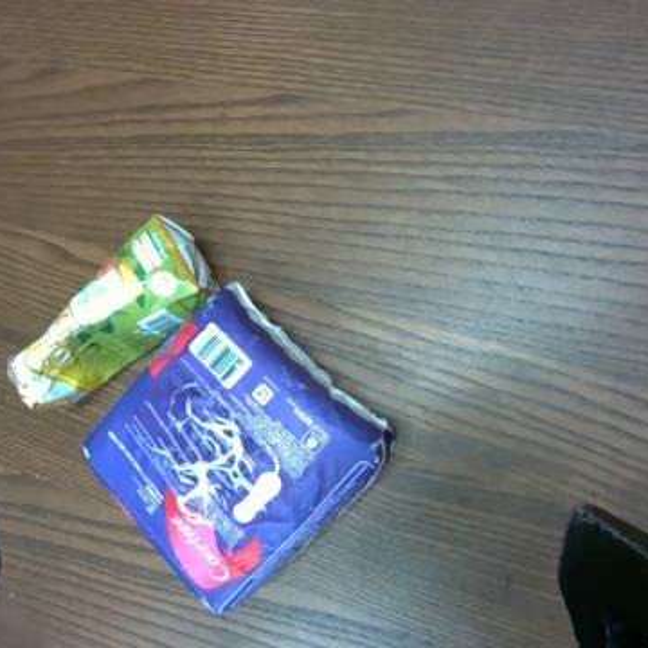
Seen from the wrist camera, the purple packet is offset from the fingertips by 2.1 cm to the left.
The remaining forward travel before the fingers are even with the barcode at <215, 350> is 19.4 cm.
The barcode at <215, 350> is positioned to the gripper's left.
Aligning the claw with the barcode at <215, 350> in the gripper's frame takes 3.2 cm to the left and 6.6 cm down.
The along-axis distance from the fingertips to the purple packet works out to 16.6 cm.
